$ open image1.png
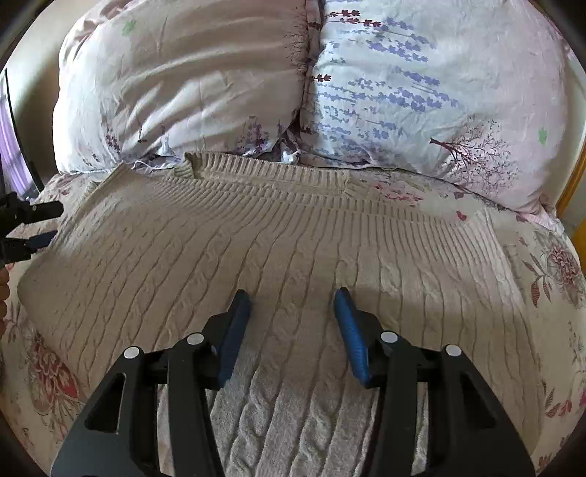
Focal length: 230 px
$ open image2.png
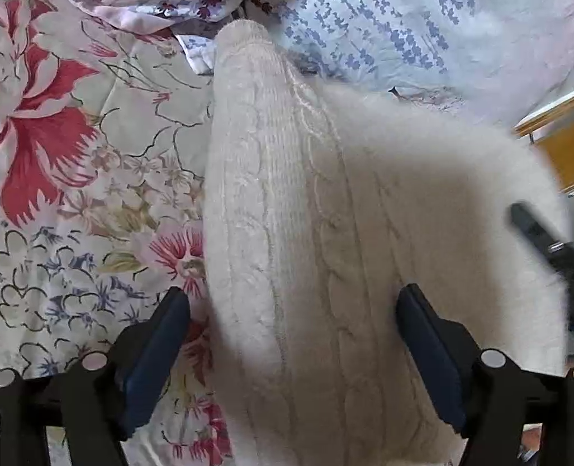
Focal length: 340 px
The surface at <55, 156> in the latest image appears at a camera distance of 102 millimetres.
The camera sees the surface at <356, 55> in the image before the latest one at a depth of 162 millimetres.
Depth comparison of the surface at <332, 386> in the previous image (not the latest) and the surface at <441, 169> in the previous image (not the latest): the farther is the surface at <441, 169> in the previous image (not the latest).
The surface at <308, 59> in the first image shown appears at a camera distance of 197 millimetres.
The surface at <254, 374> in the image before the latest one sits 86 millimetres from the camera.
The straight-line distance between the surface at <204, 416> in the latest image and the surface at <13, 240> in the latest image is 89 millimetres.
